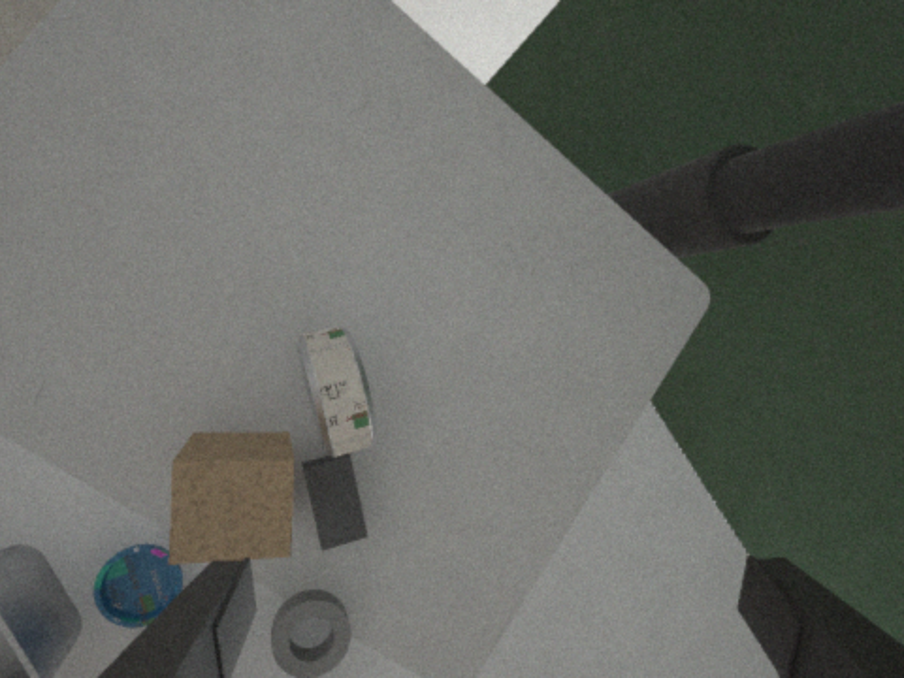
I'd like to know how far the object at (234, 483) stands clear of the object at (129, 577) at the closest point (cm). 3
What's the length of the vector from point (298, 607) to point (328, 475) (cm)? 10
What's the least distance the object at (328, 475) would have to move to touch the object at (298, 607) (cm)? 4
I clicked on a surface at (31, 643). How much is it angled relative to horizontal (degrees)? 89
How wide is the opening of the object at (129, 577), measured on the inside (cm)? 5
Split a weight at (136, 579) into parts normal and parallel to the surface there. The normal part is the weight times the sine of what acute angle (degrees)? 90
